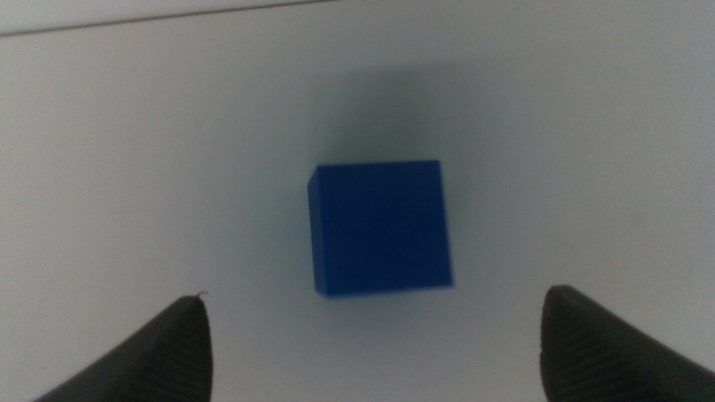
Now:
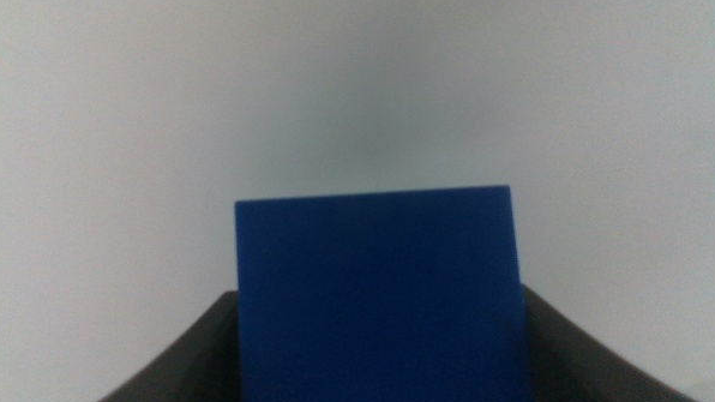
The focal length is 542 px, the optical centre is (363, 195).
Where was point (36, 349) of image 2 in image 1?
[97, 307]
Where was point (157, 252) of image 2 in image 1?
[212, 240]
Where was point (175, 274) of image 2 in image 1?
[224, 261]
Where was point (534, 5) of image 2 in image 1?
[548, 87]
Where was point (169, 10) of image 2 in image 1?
[254, 45]
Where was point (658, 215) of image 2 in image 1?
[627, 274]
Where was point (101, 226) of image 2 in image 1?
[169, 211]
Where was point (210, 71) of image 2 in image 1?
[279, 99]
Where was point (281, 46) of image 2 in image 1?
[339, 88]
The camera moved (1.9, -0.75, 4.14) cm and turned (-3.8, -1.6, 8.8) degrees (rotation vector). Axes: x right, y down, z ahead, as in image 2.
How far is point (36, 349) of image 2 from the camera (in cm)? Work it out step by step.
Same point in image 1: (97, 307)
Lens distortion: small
With the camera's turn undone = (97, 307) rotated by (3.8, 1.6, -8.8) degrees = (136, 306)
Shift in x = 136 - 36 = 100 px
Pixels from centre = 136 - 363 = -227 px
Depth = (focal length * move right - pixels from centre * move ahead) / shift = (542 * 1.9 - (-227) * 4.14) / 100 = (1029.8 - (-939.78)) / 100 = 1969.58 / 100 = 19.7 cm
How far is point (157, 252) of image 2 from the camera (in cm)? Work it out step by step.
Same point in image 1: (212, 240)
Lens distortion: small
With the camera's turn undone = (212, 240) rotated by (3.8, 1.6, -8.8) degrees = (235, 225)
Shift in x = 235 - 157 = 78 px
Pixels from centre = 235 - 363 = -128 px
Depth = (focal length * move right - pixels from centre * move ahead) / shift = (542 * 1.9 - (-128) * 4.14) / 78 = (1029.8 - (-529.92)) / 78 = 1559.72 / 78 = 20.0 cm
